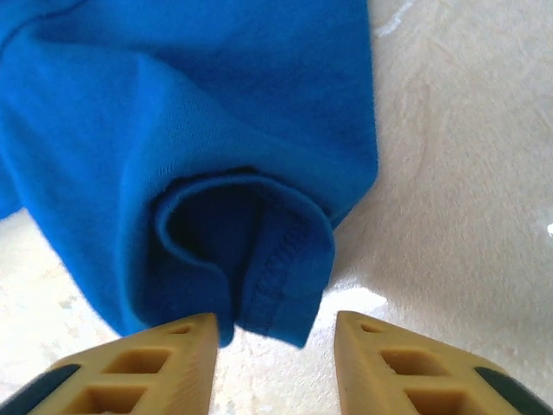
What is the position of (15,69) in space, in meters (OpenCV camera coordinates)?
(-0.085, -0.045, 0.111)

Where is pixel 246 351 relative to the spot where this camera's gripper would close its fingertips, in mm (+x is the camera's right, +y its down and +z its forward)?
(-12, 24, 40)

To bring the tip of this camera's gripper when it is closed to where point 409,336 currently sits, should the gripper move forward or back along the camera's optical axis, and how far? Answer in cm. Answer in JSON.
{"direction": "back", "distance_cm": 1.8}

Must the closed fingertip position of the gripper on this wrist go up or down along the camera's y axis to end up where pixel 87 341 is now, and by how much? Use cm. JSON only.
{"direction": "down", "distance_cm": 3.7}

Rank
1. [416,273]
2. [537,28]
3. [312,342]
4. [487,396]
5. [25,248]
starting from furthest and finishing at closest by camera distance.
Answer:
[25,248], [312,342], [416,273], [537,28], [487,396]

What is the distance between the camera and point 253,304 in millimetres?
100

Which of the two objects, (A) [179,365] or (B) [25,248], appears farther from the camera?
(B) [25,248]

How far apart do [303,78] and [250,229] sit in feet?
0.15

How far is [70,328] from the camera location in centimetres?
17.9

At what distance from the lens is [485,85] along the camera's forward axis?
0.271ft

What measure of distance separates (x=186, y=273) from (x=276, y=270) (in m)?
0.03

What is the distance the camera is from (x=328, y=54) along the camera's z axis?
9.3 centimetres

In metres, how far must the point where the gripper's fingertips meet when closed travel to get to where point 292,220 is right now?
0.03

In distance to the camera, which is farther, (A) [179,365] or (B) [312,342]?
(B) [312,342]

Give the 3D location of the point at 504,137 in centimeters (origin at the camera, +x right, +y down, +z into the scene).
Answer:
(5.7, -1.7, 8.4)

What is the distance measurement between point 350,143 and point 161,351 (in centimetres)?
7.0

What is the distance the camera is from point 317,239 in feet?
0.32

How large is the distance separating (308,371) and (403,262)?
0.06 metres

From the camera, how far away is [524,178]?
8.4 cm

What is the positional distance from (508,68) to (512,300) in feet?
0.20

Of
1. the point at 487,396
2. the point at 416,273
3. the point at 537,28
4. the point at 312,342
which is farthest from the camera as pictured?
the point at 312,342

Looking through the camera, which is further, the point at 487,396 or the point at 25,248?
the point at 25,248

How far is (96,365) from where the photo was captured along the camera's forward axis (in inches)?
2.55

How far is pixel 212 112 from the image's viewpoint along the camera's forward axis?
0.08 metres

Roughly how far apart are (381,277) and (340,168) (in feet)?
0.12

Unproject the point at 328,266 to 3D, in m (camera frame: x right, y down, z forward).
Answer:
(0.016, 0.018, 0.100)

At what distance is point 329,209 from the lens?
0.308 ft
